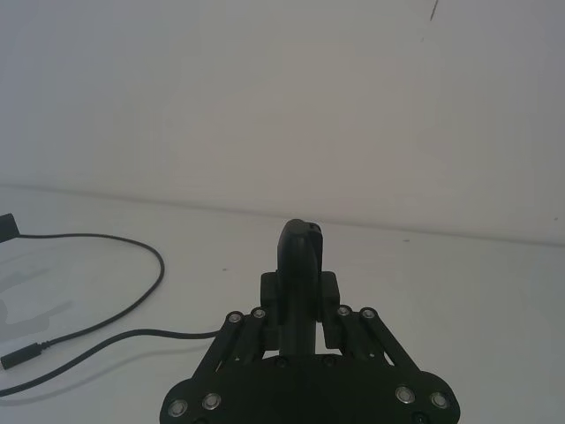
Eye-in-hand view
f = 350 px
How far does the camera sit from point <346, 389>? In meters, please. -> 0.100 meters
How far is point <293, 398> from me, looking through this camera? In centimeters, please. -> 9.7 centimeters
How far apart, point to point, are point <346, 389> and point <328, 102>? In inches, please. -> 16.5 inches
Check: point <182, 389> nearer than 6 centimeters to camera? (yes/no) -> No
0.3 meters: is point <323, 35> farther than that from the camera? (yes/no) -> Yes
